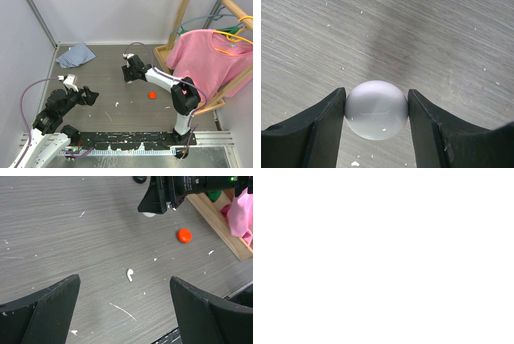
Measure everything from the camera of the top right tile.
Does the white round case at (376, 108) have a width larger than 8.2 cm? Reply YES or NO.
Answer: NO
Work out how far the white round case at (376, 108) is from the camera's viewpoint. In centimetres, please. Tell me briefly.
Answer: The range from the camera to the white round case at (376, 108) is 13.4 cm.
